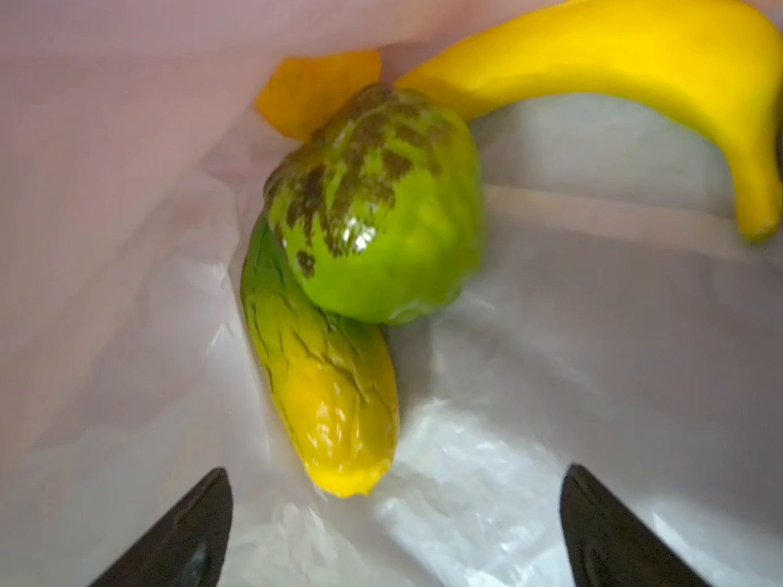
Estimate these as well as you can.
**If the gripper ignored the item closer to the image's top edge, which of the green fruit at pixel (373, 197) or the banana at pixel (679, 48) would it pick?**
the green fruit

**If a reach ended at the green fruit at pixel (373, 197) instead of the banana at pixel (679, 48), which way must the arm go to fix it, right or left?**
right

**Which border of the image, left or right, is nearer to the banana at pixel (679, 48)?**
right

